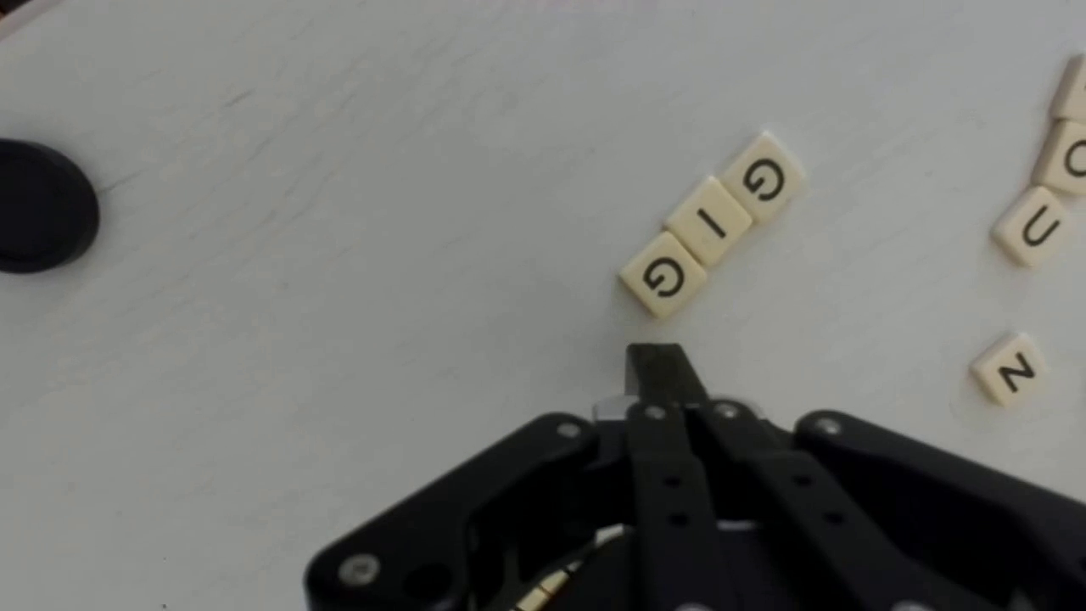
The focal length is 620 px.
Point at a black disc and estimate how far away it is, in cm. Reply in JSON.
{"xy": [42, 206], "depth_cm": 14.7}
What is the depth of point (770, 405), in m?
0.192
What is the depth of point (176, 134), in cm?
15.1
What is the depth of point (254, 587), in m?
0.182
